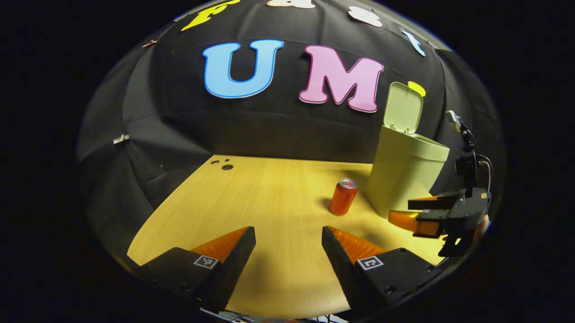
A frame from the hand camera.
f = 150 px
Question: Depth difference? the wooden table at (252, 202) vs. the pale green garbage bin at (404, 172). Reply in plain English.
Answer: Subtracting the depth of the pale green garbage bin at (404, 172) from that of the wooden table at (252, 202) gives 148mm.

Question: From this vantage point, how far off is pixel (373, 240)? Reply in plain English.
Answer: From the look of it, pixel (373, 240) is 296mm from the camera.

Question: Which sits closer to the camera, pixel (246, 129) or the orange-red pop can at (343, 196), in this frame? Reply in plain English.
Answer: Of pixel (246, 129) and the orange-red pop can at (343, 196), the one in front from the camera's view is the orange-red pop can at (343, 196).

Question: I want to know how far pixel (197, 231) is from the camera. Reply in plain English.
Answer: The range from the camera to pixel (197, 231) is 289mm.

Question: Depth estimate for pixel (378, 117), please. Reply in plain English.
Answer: In camera coordinates, pixel (378, 117) has a depth of 537mm.

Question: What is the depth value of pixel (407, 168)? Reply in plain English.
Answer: Pixel (407, 168) is at a depth of 272mm.

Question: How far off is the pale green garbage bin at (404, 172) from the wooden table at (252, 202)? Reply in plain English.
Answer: The distance of the wooden table at (252, 202) from the pale green garbage bin at (404, 172) is about 455mm.

